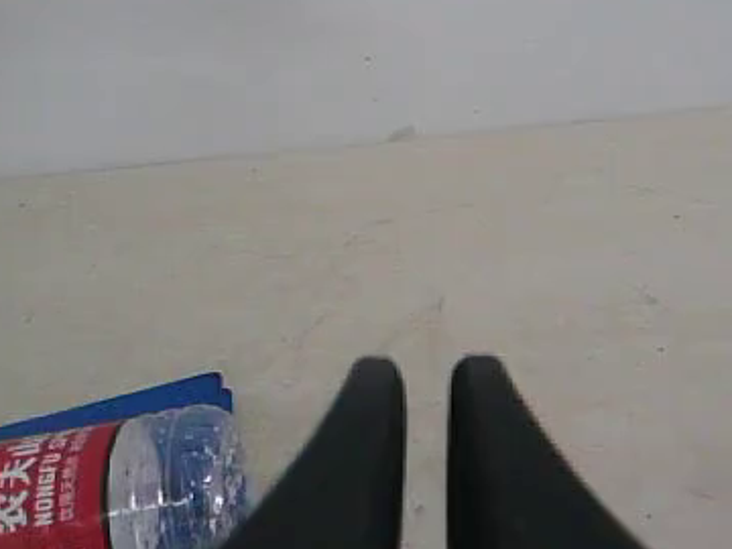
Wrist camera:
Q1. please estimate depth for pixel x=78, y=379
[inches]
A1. 23.2 in

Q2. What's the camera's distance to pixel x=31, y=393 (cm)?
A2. 59.0 cm

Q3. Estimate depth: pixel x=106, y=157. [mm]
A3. 810 mm

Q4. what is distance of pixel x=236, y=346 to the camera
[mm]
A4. 569 mm

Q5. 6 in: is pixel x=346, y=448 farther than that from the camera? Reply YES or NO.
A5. NO

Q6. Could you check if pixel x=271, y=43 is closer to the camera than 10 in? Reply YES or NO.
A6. NO

